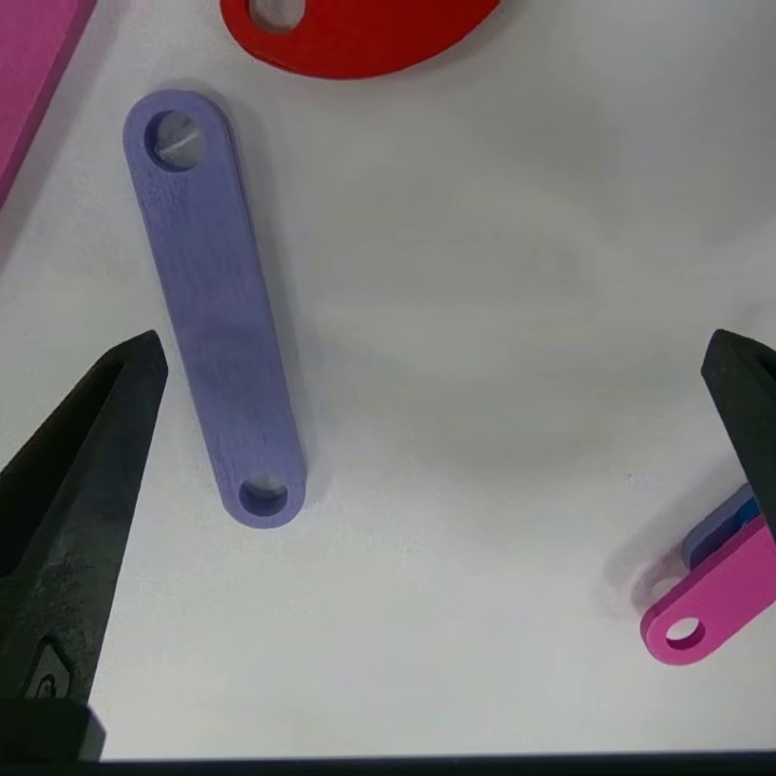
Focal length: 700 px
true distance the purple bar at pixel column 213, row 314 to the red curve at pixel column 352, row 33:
55 millimetres.
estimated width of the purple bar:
19 millimetres.
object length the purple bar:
87 millimetres.
